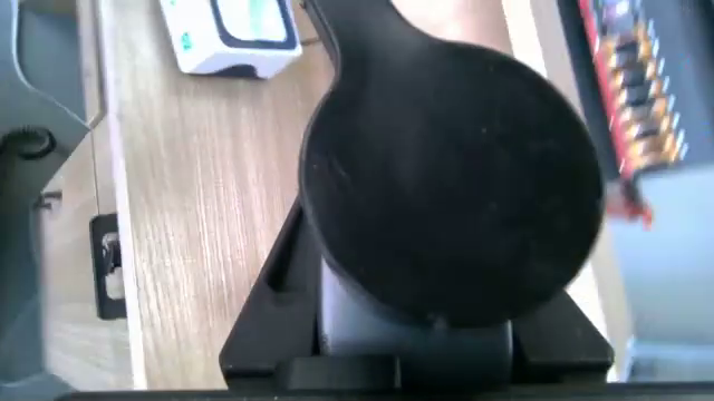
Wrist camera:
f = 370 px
| more distant: point (x=121, y=301) or point (x=288, y=194) | point (x=288, y=194) |
| point (x=208, y=374) depth value | 328 millimetres |
| point (x=218, y=215) camera depth | 364 millimetres |
| point (x=229, y=202) camera depth | 376 millimetres |
| lens-to-point (x=113, y=318) distance | 348 millimetres |
